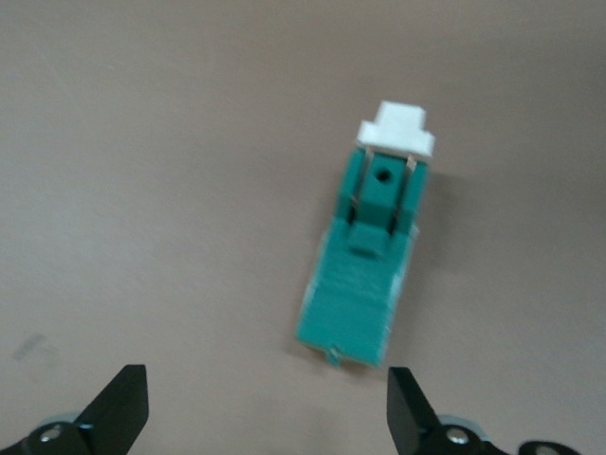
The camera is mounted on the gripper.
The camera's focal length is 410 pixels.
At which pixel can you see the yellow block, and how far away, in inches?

I can't see the yellow block here.

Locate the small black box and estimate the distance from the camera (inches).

There isn't a small black box in this view.

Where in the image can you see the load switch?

(374, 261)

